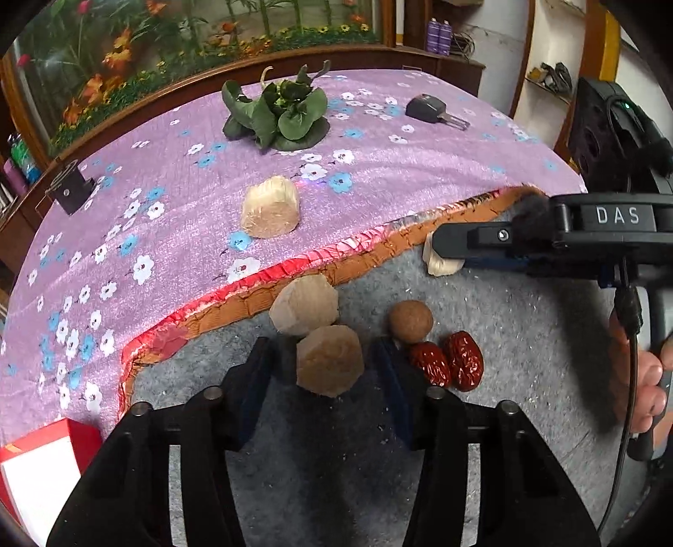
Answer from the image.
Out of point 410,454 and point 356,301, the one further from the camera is point 356,301.
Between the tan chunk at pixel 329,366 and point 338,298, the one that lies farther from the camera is point 338,298.
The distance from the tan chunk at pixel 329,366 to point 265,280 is 6.5 cm.
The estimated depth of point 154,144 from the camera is 31.3 cm.
